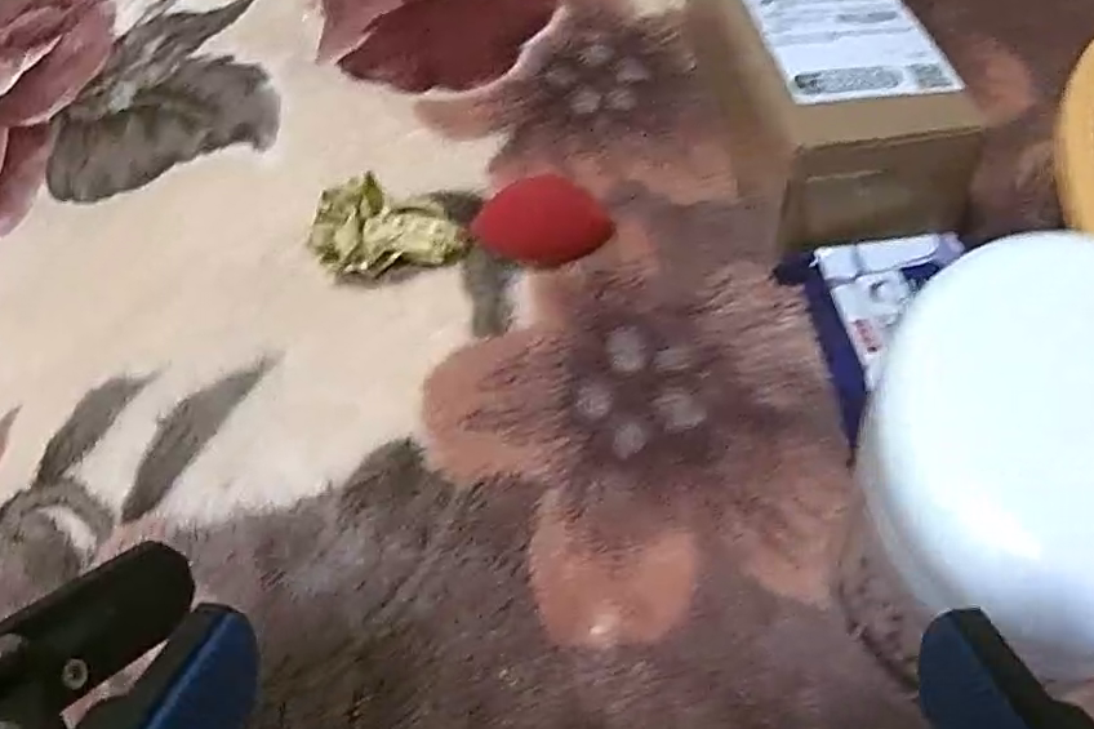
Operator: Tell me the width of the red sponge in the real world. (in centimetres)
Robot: 4.3
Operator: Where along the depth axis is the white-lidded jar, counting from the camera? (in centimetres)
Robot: 13.2
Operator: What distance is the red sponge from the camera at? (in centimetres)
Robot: 32.9
